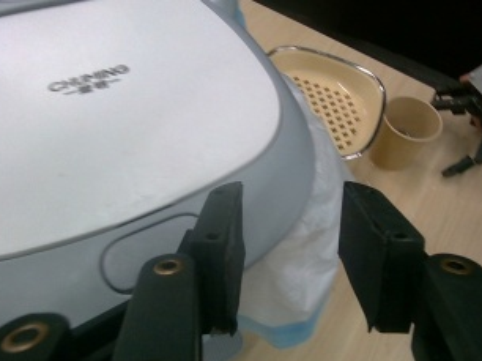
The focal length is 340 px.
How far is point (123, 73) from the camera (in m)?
0.169
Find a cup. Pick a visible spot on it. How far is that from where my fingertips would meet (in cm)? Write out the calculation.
Where the fingertips would meet: pixel (289, 212), depth ≈ 11.4 cm
Cup: pixel (411, 126), depth ≈ 45.4 cm
Ahead = object depth - fingertip depth = 45.4 - 11.4 = 34.0 cm
Right of the fingertips ≈ 19.3 cm
Down from the fingertips ≈ -9.1 cm
Straight-line distance = sqrt(ahead^2 + right^2 + down^2) = sqrt(34.0^2 + 19.3^2 + (-9.1)^2) = 40.1 cm
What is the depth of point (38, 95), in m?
0.156
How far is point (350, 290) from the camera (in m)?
0.384
